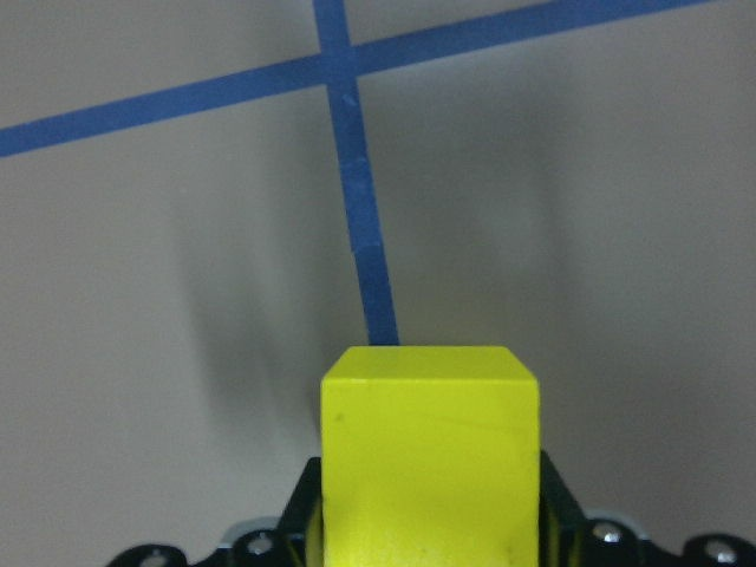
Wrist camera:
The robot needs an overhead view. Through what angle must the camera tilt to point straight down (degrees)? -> about 8 deg
